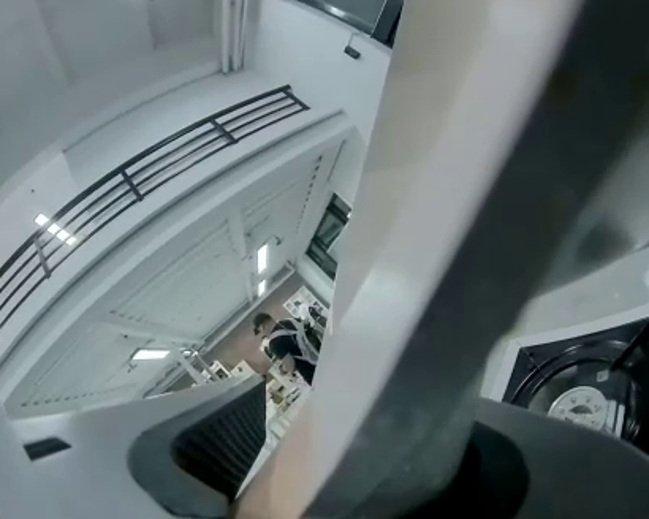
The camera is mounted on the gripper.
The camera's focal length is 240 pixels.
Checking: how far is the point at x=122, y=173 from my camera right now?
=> It's 2.20 m away.
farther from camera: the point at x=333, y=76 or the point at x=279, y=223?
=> The point at x=279, y=223, I'd say.
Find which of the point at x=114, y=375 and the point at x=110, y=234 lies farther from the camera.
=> The point at x=114, y=375 is the farther one.
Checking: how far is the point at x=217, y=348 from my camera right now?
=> It's about 6.14 m away.
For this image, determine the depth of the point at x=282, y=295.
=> That's 6.68 m.
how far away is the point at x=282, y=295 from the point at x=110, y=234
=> Around 5.11 m, point to point.
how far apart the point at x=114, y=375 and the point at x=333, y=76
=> 5.68 m or so.
